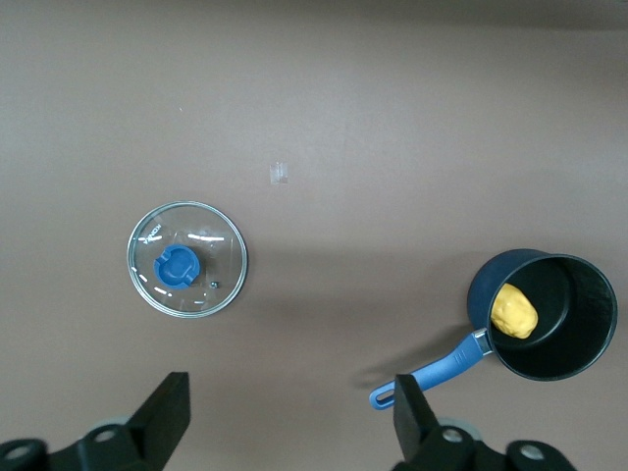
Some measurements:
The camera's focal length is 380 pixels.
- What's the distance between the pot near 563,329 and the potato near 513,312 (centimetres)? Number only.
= 11.1
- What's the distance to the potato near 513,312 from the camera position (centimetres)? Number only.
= 51.2
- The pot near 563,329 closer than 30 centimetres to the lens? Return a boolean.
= False
